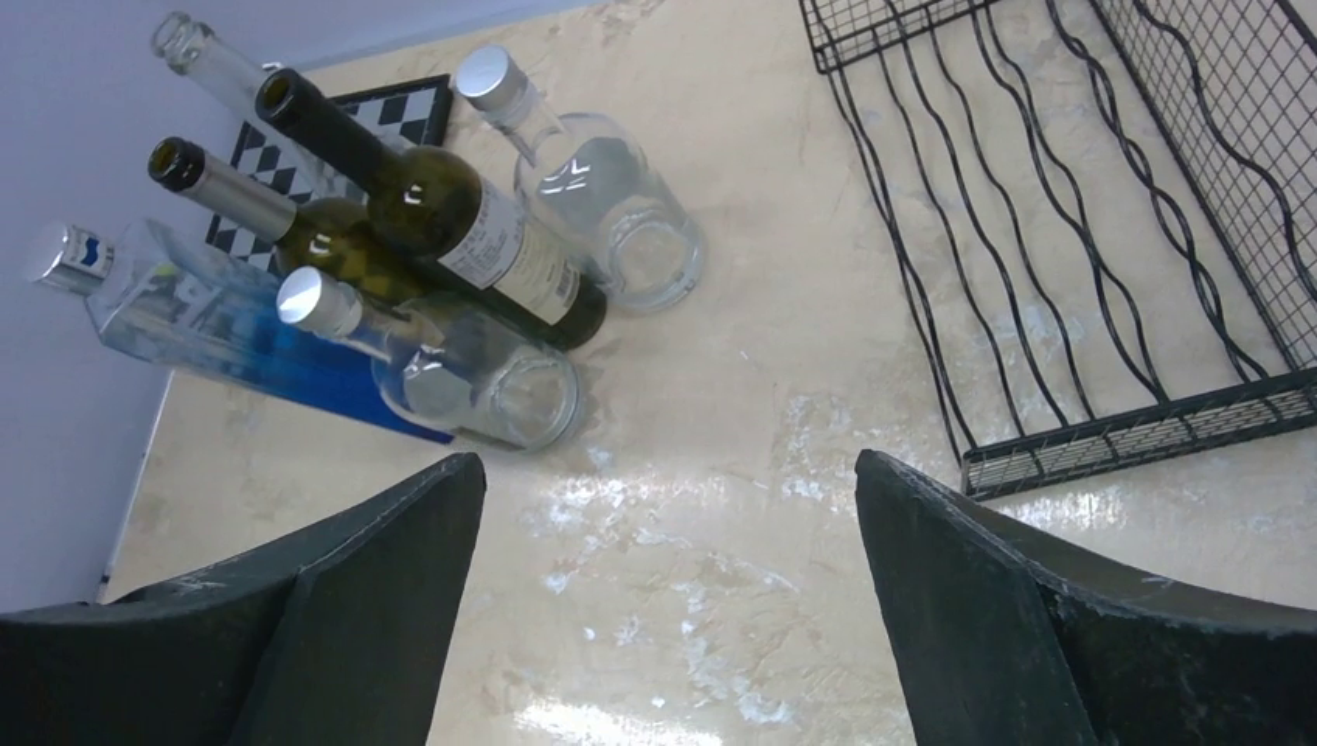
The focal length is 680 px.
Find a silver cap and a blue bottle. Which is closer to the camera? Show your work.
Silver cap: at (70, 257), depth ≈ 32.0 cm
Blue bottle: at (180, 302), depth ≈ 36.7 cm
Compare the depths: 32.0 < 36.7
Closer: silver cap
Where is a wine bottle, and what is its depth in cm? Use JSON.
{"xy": [446, 218], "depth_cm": 40.2}
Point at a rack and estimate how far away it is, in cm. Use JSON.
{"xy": [1164, 195], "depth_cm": 43.1}
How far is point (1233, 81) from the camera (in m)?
0.436
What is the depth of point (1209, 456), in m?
0.388
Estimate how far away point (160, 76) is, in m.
0.809
